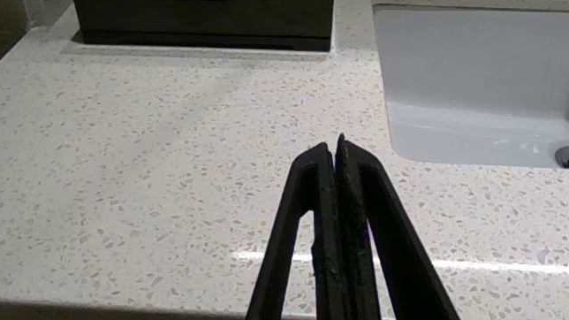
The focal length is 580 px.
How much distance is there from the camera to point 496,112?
0.667 metres

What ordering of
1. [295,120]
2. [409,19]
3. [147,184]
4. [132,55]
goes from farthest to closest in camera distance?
[409,19], [132,55], [295,120], [147,184]

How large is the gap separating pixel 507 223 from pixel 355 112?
0.460 feet

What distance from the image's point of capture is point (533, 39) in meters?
0.624

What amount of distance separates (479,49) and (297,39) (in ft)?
0.814

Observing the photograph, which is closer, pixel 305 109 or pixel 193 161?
pixel 193 161

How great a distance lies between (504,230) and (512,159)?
1.060 ft

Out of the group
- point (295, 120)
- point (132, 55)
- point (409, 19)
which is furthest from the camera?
point (409, 19)

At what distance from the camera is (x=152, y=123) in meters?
0.405

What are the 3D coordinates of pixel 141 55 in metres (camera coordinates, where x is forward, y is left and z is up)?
(0.486, 0.120, 0.087)

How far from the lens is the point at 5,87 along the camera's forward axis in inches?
17.44

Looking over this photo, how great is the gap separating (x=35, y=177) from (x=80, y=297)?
0.359ft

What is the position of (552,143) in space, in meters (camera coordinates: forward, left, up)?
(0.643, -0.300, 0.018)

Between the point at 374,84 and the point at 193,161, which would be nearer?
the point at 193,161

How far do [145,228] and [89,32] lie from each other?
0.243 m

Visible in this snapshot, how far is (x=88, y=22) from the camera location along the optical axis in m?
0.488

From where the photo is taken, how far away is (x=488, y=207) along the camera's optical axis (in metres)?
0.336

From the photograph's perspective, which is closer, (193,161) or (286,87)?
(193,161)

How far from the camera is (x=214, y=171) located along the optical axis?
36.2 cm

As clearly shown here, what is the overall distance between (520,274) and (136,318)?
196mm

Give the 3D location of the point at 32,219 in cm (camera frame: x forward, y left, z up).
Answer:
(32.7, 14.5, -3.4)

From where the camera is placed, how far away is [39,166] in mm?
366

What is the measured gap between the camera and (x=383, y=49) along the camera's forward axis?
63.2 cm
